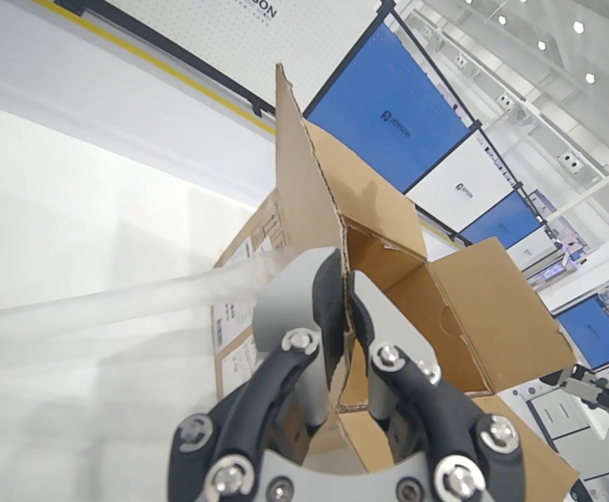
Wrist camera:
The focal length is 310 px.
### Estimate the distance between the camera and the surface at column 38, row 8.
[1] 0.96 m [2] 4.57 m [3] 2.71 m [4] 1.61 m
[4]

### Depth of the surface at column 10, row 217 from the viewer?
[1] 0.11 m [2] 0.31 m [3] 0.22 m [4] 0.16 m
[2]

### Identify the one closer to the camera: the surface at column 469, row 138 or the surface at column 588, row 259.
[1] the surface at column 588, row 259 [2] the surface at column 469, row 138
[2]

